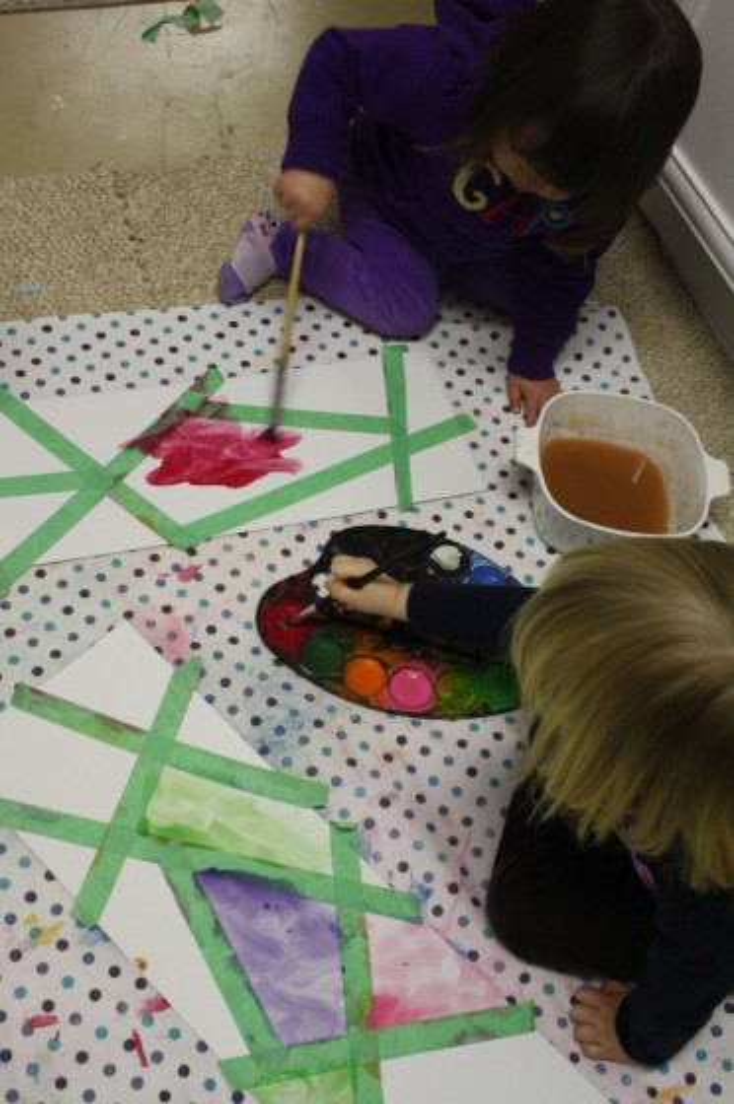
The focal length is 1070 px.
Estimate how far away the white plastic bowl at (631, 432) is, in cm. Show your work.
Endpoints: (517, 463), (725, 463)
Real size ~ 20.6 cm
Apparent size = 725 - 517 = 208 px
Depth = focal length * real size / apparent size = 1070 * 20.6 / 208 = 106.0 cm
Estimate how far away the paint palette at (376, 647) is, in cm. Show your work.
Endpoints: (274, 583), (515, 583)
Real size ~ 21.6 cm
Apparent size = 515 - 274 = 241 px
Depth = focal length * real size / apparent size = 1070 * 21.6 / 241 = 95.9 cm
